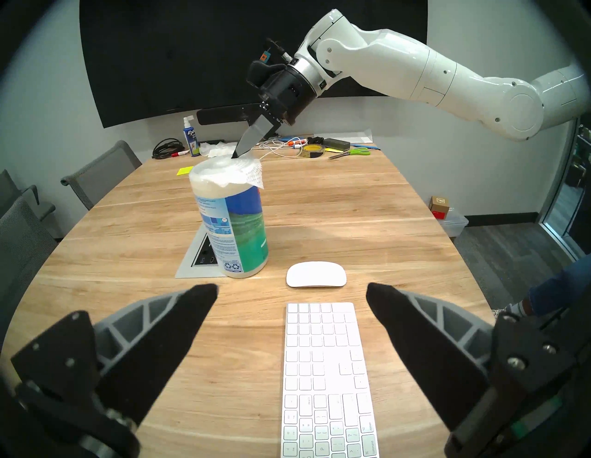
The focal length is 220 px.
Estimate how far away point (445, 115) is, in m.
1.167
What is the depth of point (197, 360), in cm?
31.6
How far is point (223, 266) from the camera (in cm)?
42.8
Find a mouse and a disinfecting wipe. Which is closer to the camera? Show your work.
Mouse: at (312, 272), depth ≈ 42.1 cm
Disinfecting wipe: at (226, 183), depth ≈ 30.7 cm
Compare the depths: 30.7 < 42.1
Closer to the camera: disinfecting wipe
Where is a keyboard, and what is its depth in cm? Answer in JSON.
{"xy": [327, 420], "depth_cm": 24.1}
